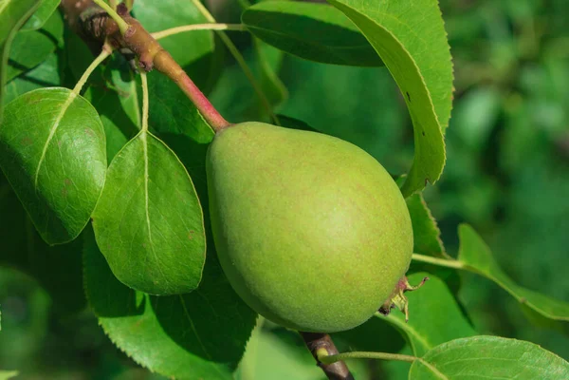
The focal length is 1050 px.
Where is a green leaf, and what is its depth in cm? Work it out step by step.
Location: (150, 220)
Opposite edges: (137, 135), (165, 294)
Size in pixels = √((165 − 137)² + (294 − 135)²) = 161 px
Actual size ≈ 4.9 cm
Distance = focal length × actual size / size in pixels = 1050 × 4.9 / 161 = 32.0 cm
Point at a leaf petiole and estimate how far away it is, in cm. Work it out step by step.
Location: (364, 356)
Opposite edges: (318, 356), (418, 358)
Size in pixels = √((418 − 318)² + (358 − 356)²) = 100 px
Actual size ≈ 3.2 cm
Distance = focal length × actual size / size in pixels = 1050 × 3.2 / 100 = 33.6 cm
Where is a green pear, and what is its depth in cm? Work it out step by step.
Location: (305, 225)
Opposite edges: (218, 132), (379, 307)
Size in pixels = √((379 − 218)² + (307 − 132)²) = 238 px
Actual size ≈ 6.9 cm
Distance = focal length × actual size / size in pixels = 1050 × 6.9 / 238 = 30.4 cm
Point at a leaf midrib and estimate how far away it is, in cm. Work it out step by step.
Location: (53, 134)
Opposite edges: (34, 188), (71, 91)
Size in pixels = √((71 − 34)² + (188 − 91)²) = 104 px
Actual size ≈ 3.2 cm
Distance = focal length × actual size / size in pixels = 1050 × 3.2 / 104 = 32.3 cm
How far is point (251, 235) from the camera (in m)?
0.301
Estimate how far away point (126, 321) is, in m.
0.358
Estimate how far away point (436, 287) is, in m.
0.407
